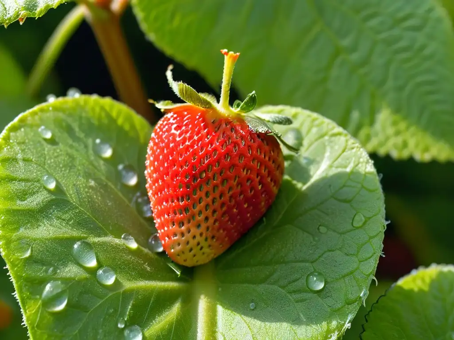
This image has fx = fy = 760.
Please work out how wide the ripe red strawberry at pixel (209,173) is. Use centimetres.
2.9 cm

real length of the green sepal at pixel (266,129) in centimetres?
1.4 cm

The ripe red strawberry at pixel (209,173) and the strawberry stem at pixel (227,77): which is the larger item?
The ripe red strawberry

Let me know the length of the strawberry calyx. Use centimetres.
3.2 cm

